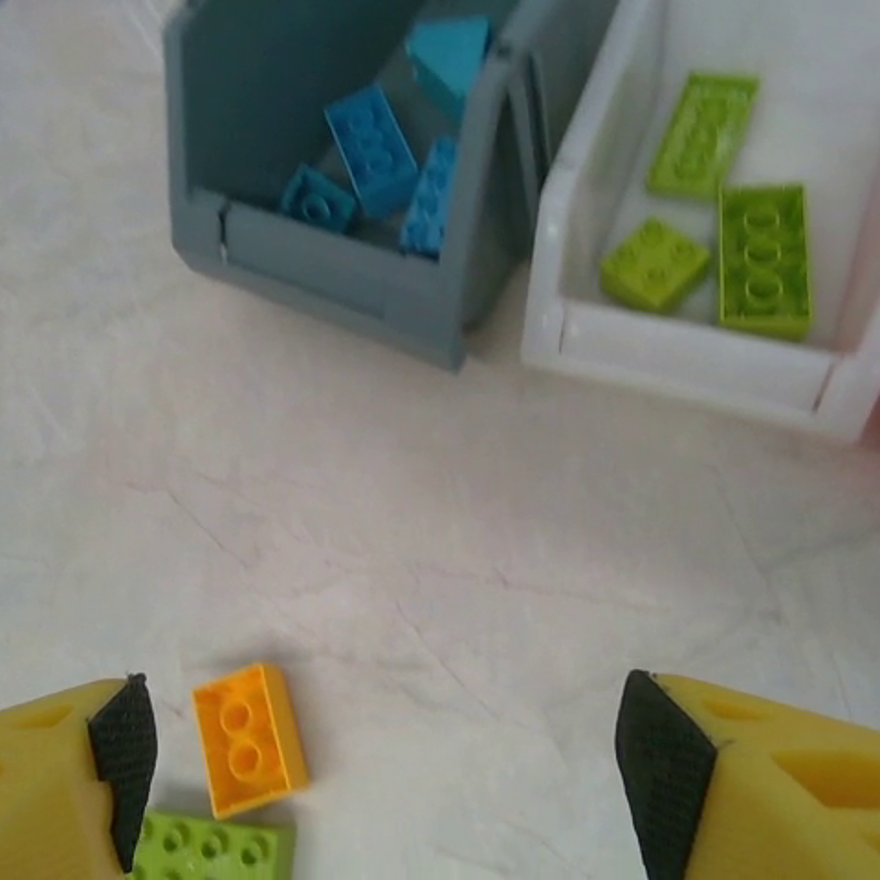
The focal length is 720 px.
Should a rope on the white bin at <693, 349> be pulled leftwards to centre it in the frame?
yes

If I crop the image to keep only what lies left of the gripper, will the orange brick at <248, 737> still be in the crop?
yes

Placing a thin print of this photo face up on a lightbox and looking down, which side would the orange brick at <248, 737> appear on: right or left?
left

